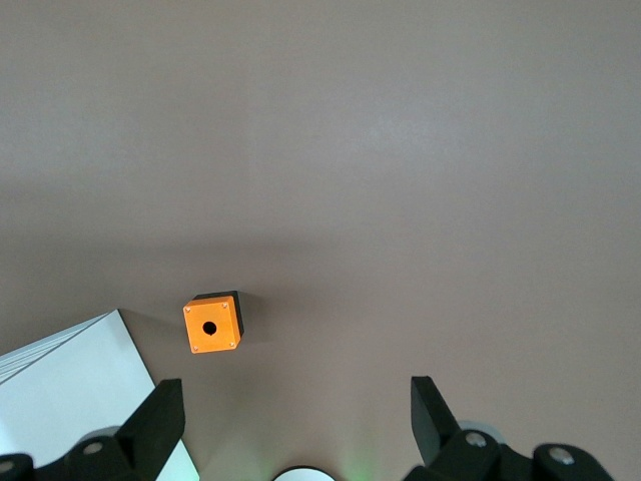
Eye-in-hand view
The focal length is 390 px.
### What is the depth value of the spot at pixel x=103, y=458? Reply in plain English.
Approximately 3.9 inches.

### What is the depth value of the spot at pixel x=203, y=384? Reply in plain English.
Approximately 27.0 inches.

### What is the depth value of the spot at pixel x=243, y=109? Reply in plain English.
Approximately 23.8 inches.

